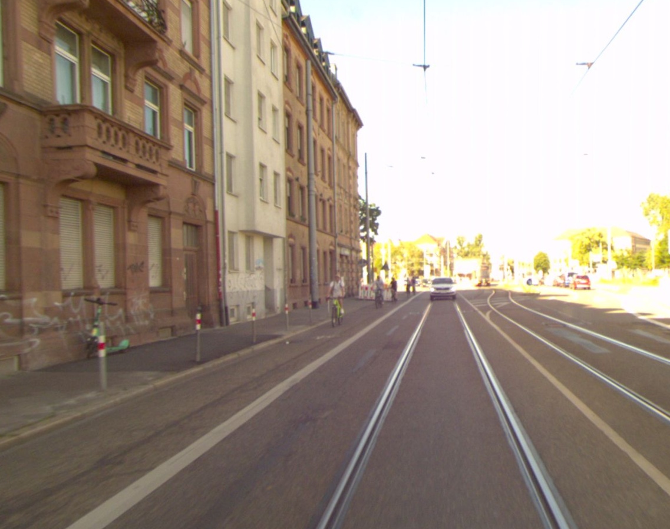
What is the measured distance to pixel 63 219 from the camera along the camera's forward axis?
41.0 ft

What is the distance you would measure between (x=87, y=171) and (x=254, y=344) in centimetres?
546

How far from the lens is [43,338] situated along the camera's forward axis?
1127 centimetres

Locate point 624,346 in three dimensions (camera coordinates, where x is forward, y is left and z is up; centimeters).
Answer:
(1026, -611, -171)

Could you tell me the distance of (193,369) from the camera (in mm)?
11117

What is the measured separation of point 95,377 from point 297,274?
17.9 meters

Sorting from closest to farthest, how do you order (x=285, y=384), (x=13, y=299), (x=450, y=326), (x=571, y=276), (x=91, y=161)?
(x=285, y=384) → (x=13, y=299) → (x=91, y=161) → (x=450, y=326) → (x=571, y=276)

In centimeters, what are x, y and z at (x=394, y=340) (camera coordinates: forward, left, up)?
(1431, -173, -204)

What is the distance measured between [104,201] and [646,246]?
245ft

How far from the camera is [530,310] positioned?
21929mm

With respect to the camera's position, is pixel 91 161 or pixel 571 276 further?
pixel 571 276

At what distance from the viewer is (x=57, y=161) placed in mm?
11372

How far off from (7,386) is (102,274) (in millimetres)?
3954

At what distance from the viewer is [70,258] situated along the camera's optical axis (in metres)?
12.7

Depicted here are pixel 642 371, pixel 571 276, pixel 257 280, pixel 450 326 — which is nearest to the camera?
pixel 642 371

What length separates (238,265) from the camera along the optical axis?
68.2ft

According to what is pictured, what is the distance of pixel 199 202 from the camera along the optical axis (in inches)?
708

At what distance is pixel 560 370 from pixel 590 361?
1.19 meters

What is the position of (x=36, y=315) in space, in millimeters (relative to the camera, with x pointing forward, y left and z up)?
(11189, 5268, -970)

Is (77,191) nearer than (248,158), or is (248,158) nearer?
(77,191)

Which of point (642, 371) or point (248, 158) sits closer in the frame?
point (642, 371)

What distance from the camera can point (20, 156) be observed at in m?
11.1

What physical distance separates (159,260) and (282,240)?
10320 mm
